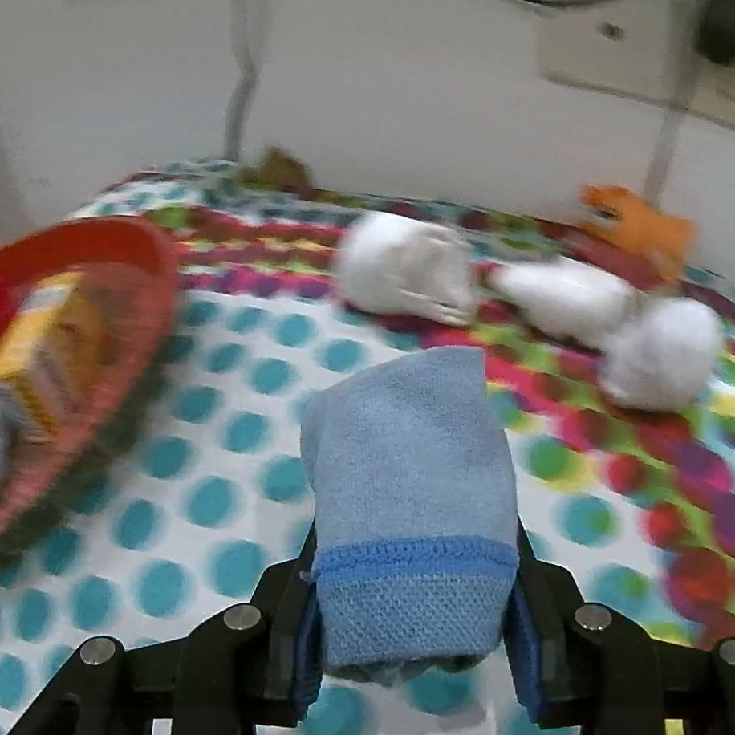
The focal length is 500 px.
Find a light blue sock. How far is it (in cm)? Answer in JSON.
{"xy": [408, 460], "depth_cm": 9.9}
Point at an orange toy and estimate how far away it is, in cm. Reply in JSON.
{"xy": [621, 221], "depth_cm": 29.6}
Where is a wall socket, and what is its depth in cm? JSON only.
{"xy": [626, 46], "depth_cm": 23.0}
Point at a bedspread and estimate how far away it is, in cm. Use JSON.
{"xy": [728, 517], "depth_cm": 18.6}
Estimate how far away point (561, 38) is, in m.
0.244
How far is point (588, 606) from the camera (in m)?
0.080
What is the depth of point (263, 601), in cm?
8.5
